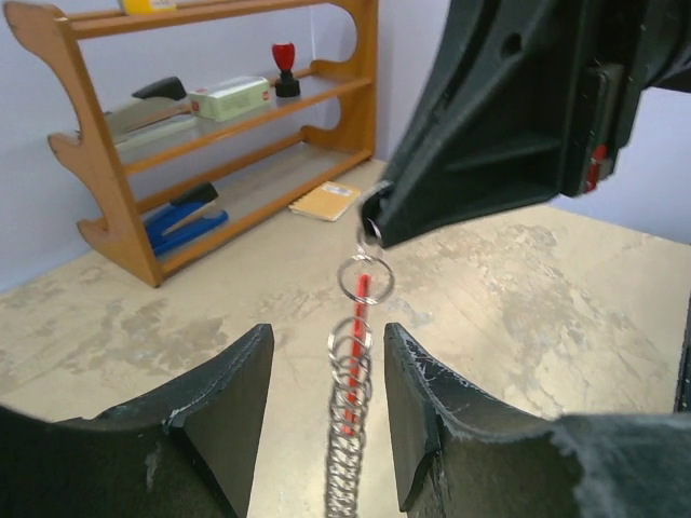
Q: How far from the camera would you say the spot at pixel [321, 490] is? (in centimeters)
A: 33.0
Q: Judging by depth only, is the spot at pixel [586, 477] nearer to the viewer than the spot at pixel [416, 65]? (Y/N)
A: Y
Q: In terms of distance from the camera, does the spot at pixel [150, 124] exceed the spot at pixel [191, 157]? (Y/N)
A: N
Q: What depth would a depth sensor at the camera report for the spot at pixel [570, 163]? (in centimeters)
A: 16.8
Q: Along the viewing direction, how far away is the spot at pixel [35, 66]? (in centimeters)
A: 51.3
